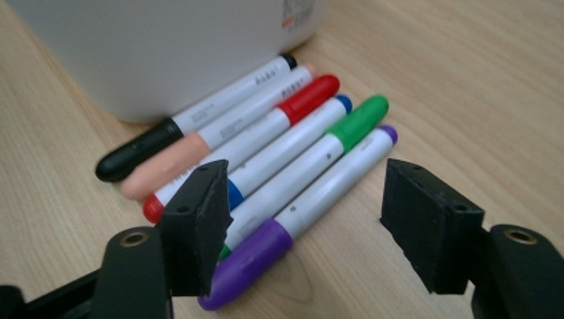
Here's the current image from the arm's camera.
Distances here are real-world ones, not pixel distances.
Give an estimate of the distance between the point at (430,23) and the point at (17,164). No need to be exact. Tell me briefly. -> About 30 cm apart.
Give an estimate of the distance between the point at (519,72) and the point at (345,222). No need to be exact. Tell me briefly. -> About 18 cm apart.
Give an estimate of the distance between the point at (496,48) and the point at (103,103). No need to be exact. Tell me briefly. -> About 28 cm apart.
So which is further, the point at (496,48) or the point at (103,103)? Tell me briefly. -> The point at (496,48), I'd say.
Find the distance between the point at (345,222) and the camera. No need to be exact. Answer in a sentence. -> The depth is 15 cm.
